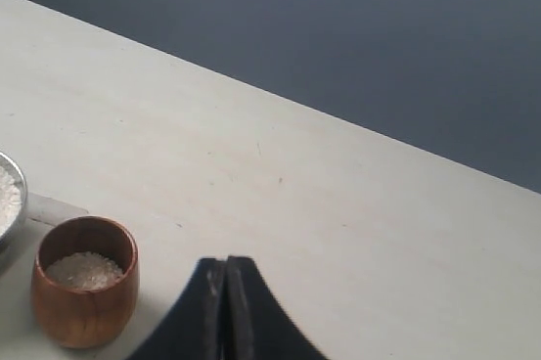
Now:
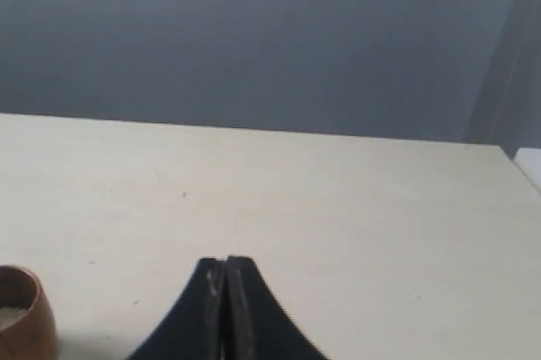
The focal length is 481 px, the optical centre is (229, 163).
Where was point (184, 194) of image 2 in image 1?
[280, 178]
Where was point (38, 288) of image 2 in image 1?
[134, 253]
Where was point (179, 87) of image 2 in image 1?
[296, 49]
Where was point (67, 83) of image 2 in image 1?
[186, 14]
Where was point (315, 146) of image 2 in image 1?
[427, 164]
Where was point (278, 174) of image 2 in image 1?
[380, 185]
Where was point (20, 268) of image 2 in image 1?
[119, 226]
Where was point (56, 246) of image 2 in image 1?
[148, 195]
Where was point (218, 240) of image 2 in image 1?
[304, 240]
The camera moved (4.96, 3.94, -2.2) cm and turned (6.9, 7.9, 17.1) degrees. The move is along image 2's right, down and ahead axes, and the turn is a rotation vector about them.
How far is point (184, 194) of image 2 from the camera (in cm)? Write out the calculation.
Same point in image 1: (280, 178)
Lens distortion: small
Corrected for the turn = (280, 178) rotated by (-6.9, -7.9, -17.1) degrees = (225, 230)
Disparity in x = 225 − 184 = 41 px
Pixels from centre = 225 − 229 = -4 px
Depth = (focal length × move right − pixels from centre × move ahead) / disparity = (481 × 4.96 − (-4) × (-2.2)) / 41 = (2385.76 − 8.8) / 41 = 2376.96 / 41 = 58.0 cm
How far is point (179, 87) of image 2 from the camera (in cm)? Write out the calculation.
Same point in image 1: (296, 49)
Lens distortion: small
Corrected for the turn = (296, 49) rotated by (-6.9, -7.9, -17.1) degrees = (202, 104)
Disparity in x = 202 − 179 = 23 px
Pixels from centre = 202 − 229 = -27 px
Depth = (focal length × move right − pixels from centre × move ahead) / disparity = (481 × 4.96 − (-27) × (-2.2)) / 23 = (2385.76 − 59.4) / 23 = 2326.36 / 23 = 101.1 cm
